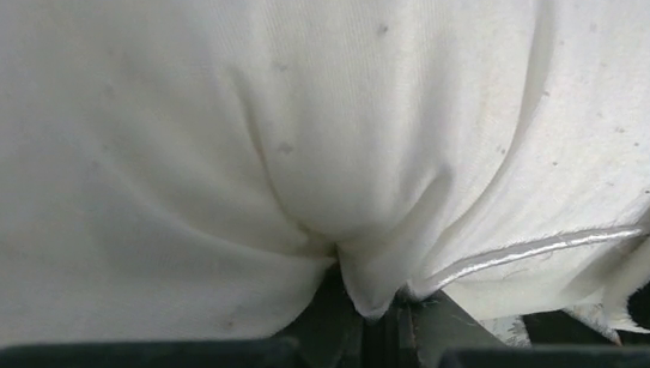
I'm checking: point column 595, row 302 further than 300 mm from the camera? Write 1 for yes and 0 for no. 0
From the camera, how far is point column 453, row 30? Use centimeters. It's roughly 9.1 cm from the lens.
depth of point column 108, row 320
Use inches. Around 4.3 in.
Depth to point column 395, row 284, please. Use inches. Approximately 4.0 in.
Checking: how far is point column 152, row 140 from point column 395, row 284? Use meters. Looks like 0.054 m.
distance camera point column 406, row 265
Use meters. Around 0.101 m.
